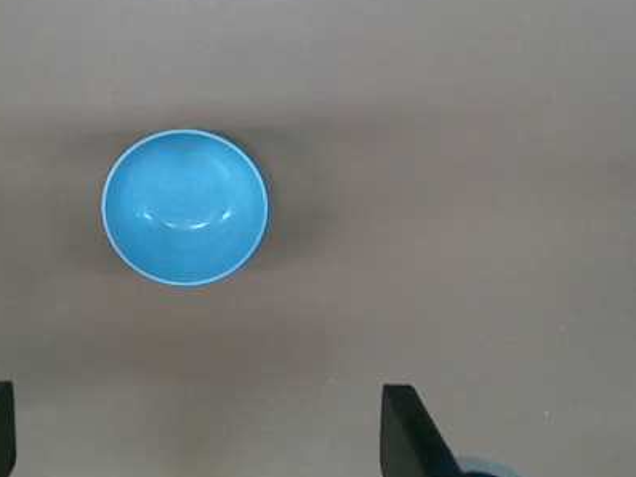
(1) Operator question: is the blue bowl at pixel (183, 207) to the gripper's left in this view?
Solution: yes
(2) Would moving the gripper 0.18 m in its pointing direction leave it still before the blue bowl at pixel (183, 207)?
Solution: yes
